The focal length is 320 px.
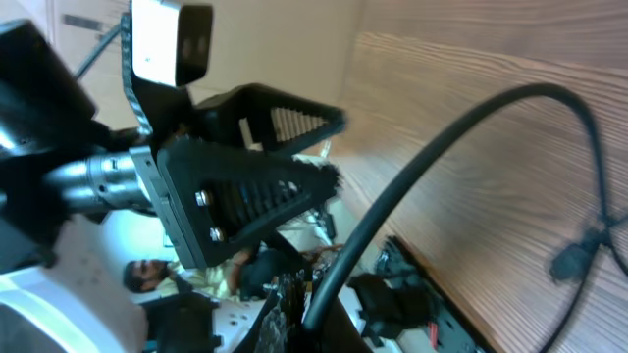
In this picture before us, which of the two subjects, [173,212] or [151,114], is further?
[151,114]

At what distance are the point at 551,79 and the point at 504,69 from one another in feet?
0.23

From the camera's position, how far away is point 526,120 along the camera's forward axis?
1.350 ft

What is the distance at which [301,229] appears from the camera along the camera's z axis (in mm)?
3417

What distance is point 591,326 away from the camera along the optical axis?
1.097ft

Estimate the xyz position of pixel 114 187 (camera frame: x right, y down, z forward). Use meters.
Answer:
(-0.123, 0.008, 0.197)

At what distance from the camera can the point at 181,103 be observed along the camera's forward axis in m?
0.20

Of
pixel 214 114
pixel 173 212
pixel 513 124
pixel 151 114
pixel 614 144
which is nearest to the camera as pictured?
pixel 173 212

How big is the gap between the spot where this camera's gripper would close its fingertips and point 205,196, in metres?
0.08

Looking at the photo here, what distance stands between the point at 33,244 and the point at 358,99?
72.6 cm

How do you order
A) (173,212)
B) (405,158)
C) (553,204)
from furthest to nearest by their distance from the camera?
(405,158)
(553,204)
(173,212)

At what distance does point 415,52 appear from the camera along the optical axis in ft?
2.05

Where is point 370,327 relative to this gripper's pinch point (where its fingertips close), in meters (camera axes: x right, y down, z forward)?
(0.084, 0.182, 0.357)

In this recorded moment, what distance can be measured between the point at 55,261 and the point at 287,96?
0.690 feet

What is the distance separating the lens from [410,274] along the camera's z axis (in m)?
0.56

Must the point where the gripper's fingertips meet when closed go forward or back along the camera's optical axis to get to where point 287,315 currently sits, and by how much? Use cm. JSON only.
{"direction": "back", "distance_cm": 2.7}

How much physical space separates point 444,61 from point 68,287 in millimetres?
595

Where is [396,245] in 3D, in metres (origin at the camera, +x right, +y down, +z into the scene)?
(0.165, 0.136, 0.614)

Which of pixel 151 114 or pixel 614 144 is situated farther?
pixel 614 144

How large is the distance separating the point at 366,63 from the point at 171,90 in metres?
0.69

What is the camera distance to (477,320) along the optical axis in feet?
1.51

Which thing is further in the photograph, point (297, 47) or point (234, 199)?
point (297, 47)

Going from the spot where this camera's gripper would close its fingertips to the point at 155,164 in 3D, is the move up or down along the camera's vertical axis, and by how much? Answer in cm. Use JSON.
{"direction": "up", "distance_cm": 4.0}

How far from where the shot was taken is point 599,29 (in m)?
0.34

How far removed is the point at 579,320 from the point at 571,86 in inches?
10.31

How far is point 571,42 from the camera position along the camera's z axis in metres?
0.37

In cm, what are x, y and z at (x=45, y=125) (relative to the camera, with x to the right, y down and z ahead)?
(-15.0, -2.8, 17.8)
